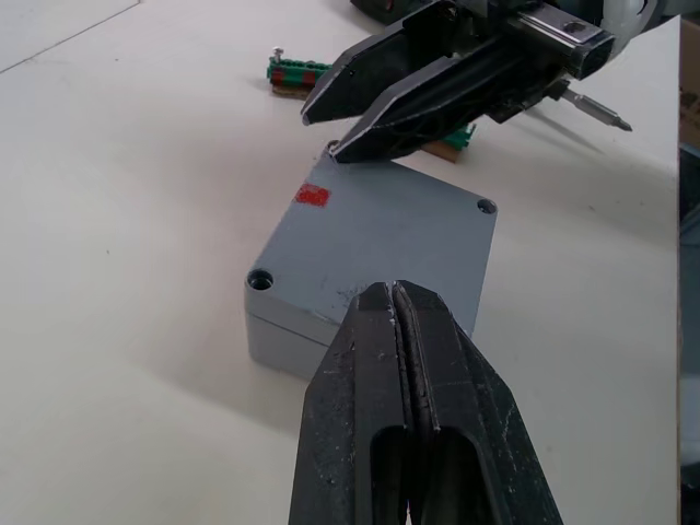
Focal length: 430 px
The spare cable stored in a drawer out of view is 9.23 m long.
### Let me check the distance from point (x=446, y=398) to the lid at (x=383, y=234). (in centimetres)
approx. 9.1 cm

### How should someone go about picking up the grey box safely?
Grip it firmly by two opposite sides and lift it level.

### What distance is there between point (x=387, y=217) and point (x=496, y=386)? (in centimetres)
approx. 9.3 cm

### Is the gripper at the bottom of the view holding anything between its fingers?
No, its fingers are closed together with nothing visible between them.

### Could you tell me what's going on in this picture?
Two black grippers are positioned around a grey box on a pale tabletop, with a few other items lying behind it.

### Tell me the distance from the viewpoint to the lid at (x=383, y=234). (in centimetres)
approx. 14.6 cm

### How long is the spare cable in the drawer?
9.23 m

